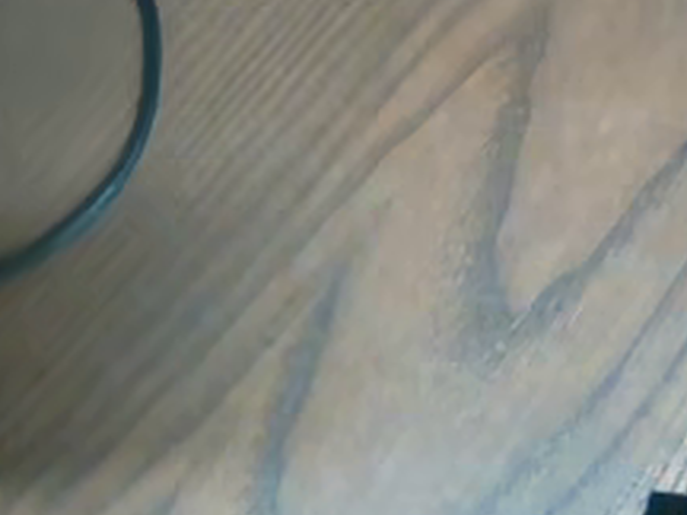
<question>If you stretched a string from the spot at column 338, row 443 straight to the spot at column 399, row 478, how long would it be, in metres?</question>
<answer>0.019 m</answer>
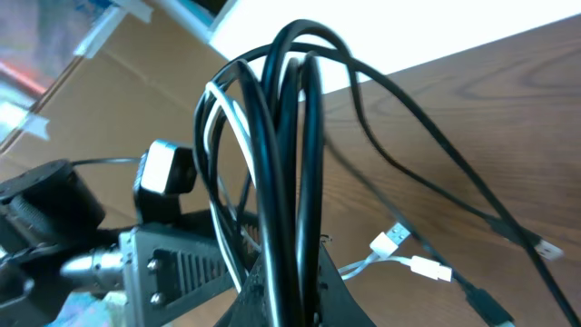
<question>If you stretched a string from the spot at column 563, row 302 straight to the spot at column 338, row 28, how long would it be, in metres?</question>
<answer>0.586 m</answer>
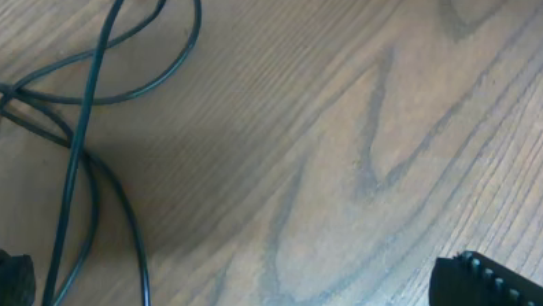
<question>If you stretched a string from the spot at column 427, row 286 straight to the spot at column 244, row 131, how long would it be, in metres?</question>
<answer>0.152 m</answer>
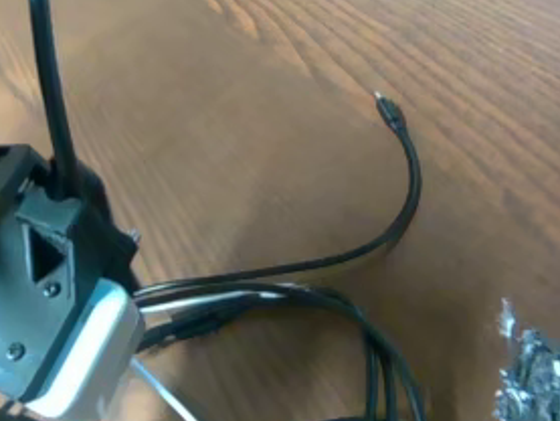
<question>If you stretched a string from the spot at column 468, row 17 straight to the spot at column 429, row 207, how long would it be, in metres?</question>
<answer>0.163 m</answer>
